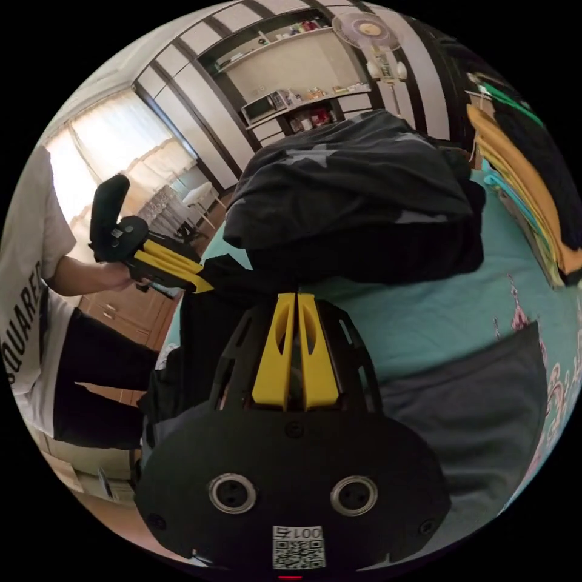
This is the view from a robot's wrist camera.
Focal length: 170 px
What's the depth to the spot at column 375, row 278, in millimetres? 215 mm
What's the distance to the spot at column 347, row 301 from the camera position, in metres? 0.242 m
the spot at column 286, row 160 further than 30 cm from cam No
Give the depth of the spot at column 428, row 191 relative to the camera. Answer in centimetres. 11.0 cm
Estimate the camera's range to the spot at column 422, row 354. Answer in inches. 6.5 in
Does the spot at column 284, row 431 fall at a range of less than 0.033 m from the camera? No
